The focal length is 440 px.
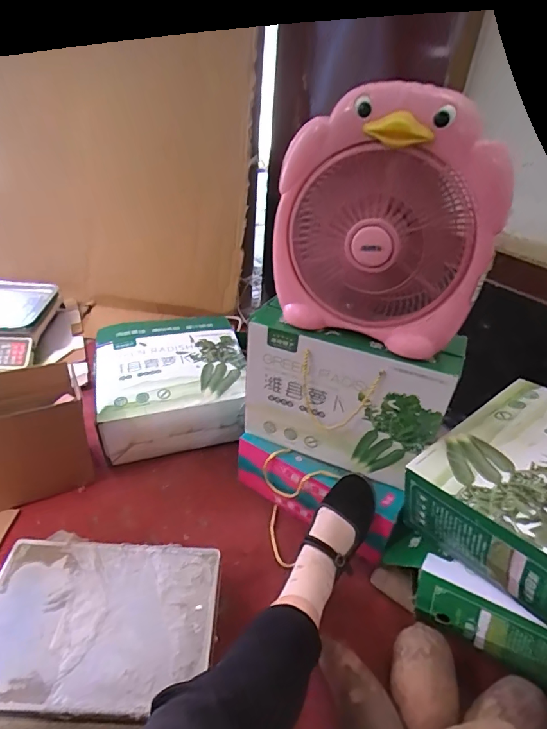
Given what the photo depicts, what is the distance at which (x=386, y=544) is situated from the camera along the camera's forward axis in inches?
32.47

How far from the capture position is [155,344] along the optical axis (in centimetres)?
113.7

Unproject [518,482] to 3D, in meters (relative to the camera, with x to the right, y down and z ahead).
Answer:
(0.360, 0.173, 0.651)

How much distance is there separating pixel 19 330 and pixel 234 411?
710mm

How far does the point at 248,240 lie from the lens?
4.433 feet

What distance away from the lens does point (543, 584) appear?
1.886ft

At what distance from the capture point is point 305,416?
83.6cm

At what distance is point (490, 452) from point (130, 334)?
889mm

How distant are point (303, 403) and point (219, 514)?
308mm

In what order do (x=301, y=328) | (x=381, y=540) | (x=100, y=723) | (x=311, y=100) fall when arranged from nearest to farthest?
(x=100, y=723) < (x=301, y=328) < (x=381, y=540) < (x=311, y=100)

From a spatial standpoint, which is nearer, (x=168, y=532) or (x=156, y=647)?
(x=156, y=647)

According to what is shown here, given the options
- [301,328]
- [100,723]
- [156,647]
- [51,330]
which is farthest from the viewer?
[51,330]

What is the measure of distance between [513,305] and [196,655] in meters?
0.851

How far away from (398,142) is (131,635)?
783 mm

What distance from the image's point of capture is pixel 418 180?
0.605 metres

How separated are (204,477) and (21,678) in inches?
19.12

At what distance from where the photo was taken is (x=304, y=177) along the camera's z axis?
68.0 centimetres

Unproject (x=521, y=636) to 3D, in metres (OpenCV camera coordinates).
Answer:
(0.364, 0.399, 0.650)

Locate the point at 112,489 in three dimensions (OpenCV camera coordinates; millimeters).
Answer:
(-338, 264, 932)

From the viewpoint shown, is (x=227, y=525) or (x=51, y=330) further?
(x=51, y=330)

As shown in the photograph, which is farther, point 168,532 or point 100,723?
point 168,532

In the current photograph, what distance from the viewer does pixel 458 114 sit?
56.5 centimetres

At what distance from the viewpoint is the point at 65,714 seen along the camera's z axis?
1.833 ft
